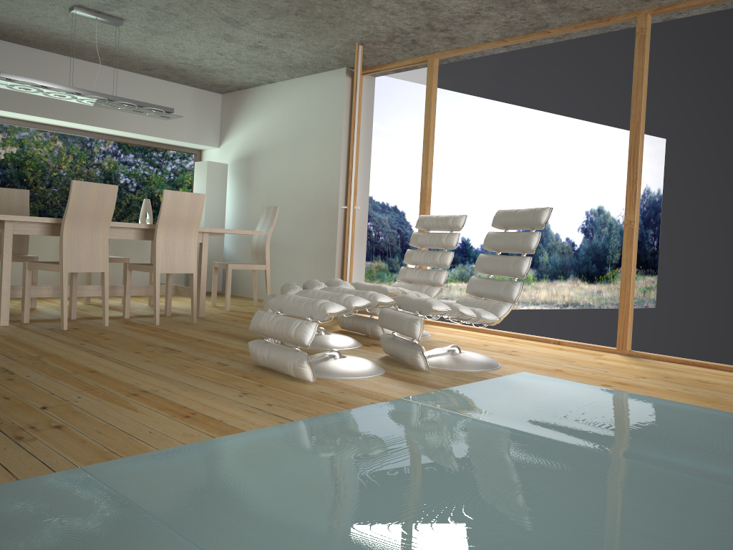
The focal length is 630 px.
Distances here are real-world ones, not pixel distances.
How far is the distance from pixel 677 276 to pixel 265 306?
278 cm

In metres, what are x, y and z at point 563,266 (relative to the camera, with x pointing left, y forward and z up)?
(-1.51, 4.87, -0.08)

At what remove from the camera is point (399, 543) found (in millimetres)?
1472

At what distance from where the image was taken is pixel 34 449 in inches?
77.3

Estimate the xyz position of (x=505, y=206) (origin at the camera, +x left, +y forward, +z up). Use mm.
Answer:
(-1144, 5240, 407)

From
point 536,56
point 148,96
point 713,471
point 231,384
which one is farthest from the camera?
point 148,96

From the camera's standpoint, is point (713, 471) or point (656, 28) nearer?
point (713, 471)

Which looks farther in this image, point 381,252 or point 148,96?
point 381,252

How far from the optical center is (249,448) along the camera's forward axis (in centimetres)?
208

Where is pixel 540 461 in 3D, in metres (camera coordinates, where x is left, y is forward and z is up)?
(-0.58, 2.11, -0.68)

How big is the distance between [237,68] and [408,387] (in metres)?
4.64

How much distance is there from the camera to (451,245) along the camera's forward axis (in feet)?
16.4

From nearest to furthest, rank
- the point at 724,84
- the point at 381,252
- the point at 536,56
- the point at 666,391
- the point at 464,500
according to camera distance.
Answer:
the point at 464,500 < the point at 666,391 < the point at 724,84 < the point at 536,56 < the point at 381,252

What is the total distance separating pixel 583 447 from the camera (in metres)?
2.29

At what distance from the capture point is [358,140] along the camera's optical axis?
6.47 meters

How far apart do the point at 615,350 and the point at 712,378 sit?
82 cm

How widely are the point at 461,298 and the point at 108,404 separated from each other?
2290 millimetres

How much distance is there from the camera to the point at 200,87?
7.53 metres

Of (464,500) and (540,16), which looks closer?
(464,500)

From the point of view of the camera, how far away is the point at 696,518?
67.1 inches

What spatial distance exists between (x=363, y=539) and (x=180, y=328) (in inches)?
136

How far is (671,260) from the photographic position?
434 centimetres

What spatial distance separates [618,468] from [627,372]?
1.91 m
